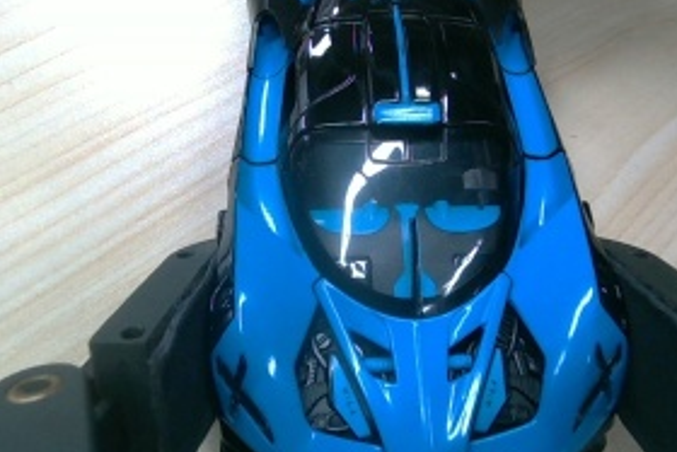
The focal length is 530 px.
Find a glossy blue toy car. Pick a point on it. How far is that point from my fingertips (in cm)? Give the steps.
Where the fingertips would meet: at (400, 274), depth: about 11.4 cm
Glossy blue toy car: at (417, 361), depth: about 7.2 cm
Forward = object depth - fingertip depth = 7.2 - 11.4 = -4.2 cm
Right of the fingertips: about -0.1 cm
Down from the fingertips: about 0.9 cm
Total distance = sqrt(forward^2 + right^2 + down^2) = sqrt((-4.2)^2 + (-0.1)^2 + 0.9^2) = 4.3 cm
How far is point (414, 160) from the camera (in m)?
0.081
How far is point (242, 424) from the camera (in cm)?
7.2
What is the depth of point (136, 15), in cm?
15.6
